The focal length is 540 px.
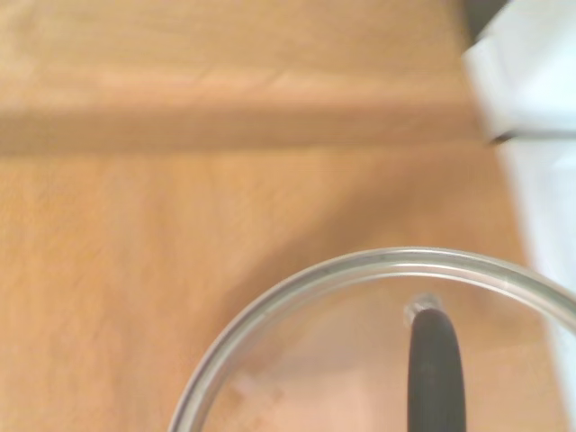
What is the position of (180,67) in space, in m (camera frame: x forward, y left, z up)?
(0.260, 0.055, 0.073)

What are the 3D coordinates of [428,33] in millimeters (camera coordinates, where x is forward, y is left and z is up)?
(313, -77, 107)

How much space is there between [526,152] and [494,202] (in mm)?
42

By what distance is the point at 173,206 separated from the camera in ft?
0.792

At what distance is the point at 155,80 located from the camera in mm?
254

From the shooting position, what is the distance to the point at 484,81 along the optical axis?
0.320 metres

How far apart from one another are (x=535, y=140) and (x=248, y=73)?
170mm

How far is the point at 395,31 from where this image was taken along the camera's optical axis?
30.5cm

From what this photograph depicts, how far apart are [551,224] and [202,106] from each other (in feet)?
0.662

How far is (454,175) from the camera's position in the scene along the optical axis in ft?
0.955

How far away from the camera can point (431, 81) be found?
0.304 metres

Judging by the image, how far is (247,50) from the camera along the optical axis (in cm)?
27.3

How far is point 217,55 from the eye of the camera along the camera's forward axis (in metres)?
0.268

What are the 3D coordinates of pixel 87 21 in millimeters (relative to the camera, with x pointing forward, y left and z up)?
(251, 96, 91)

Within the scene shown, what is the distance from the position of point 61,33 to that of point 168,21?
49 mm

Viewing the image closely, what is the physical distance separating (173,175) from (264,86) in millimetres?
67

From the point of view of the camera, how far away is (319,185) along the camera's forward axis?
26.7 centimetres

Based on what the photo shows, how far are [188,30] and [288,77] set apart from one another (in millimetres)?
54
